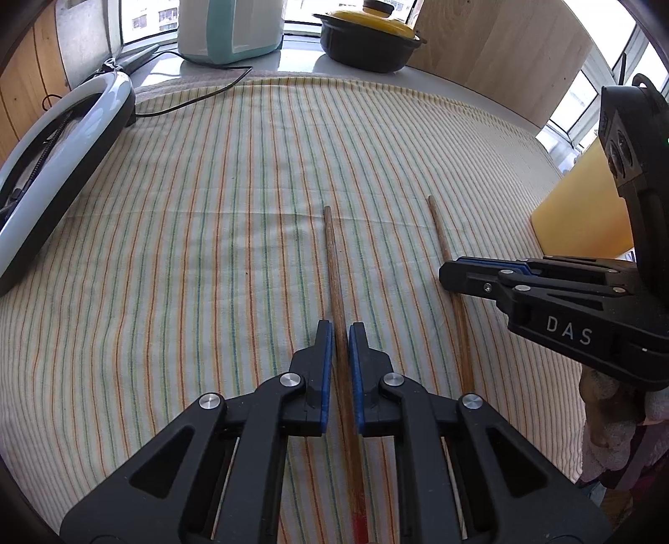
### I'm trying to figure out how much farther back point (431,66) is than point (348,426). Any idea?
11.2 in.

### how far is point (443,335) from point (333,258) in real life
3.1 in.

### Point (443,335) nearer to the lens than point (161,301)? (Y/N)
N.

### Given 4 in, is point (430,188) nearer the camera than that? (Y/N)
N.

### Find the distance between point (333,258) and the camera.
5.6 in.

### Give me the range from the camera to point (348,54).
11.4 in.

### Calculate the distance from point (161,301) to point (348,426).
4.4 in.

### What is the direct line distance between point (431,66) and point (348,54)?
9.0 in.

